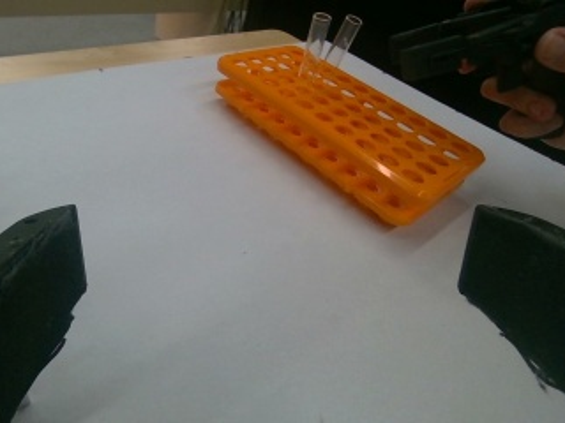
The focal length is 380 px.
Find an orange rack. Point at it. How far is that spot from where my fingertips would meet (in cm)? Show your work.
Where the fingertips would meet: pixel (263, 236), depth ≈ 11.4 cm
Orange rack: pixel (394, 159), depth ≈ 30.5 cm
Ahead = object depth − fingertip depth = 30.5 − 11.4 = 19.1 cm
Right of the fingertips ≈ 12.1 cm
Down from the fingertips ≈ -4.9 cm
Distance = √(ahead² + right² + down²) = √(19.1² + 12.1² + (-4.9)²) = 23.1 cm
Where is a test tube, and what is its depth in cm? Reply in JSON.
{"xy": [352, 22], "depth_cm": 32.4}
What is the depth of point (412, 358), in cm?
23.1
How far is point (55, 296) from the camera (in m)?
0.077
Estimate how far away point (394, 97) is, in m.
0.509
